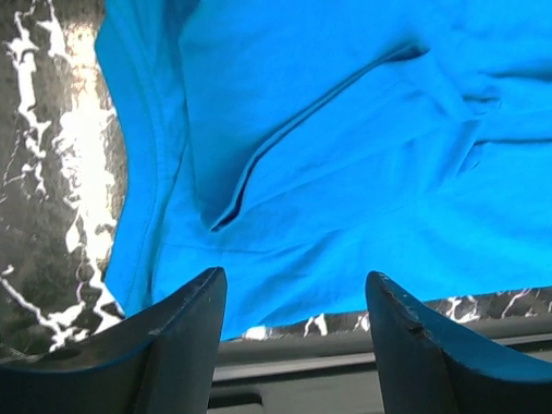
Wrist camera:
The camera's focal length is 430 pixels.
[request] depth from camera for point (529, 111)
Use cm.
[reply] 27.2
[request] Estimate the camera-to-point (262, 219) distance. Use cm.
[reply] 25.8
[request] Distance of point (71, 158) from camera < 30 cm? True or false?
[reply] true
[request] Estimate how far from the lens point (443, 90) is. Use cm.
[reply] 24.7
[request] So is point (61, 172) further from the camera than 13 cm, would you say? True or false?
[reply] true
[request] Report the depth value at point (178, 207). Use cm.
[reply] 24.5
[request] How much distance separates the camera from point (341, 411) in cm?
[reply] 34.8
